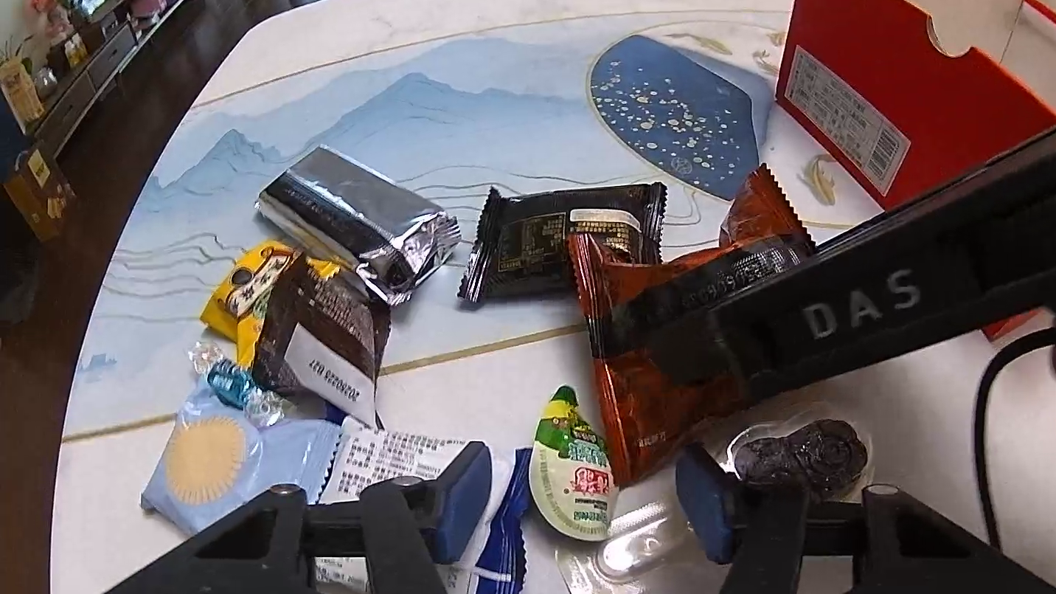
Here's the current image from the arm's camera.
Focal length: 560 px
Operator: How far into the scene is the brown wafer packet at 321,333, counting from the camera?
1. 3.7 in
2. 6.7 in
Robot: 2.
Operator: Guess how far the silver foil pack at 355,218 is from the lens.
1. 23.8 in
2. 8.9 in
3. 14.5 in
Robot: 2.
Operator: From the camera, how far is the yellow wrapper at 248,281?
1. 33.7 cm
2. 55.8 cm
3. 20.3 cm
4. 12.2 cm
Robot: 3.
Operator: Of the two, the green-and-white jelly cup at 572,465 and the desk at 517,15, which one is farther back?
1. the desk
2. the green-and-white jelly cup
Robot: 1.
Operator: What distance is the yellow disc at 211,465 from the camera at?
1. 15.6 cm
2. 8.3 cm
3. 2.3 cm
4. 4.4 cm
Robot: 1.
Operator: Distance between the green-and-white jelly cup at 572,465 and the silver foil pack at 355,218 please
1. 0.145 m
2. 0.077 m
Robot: 1.
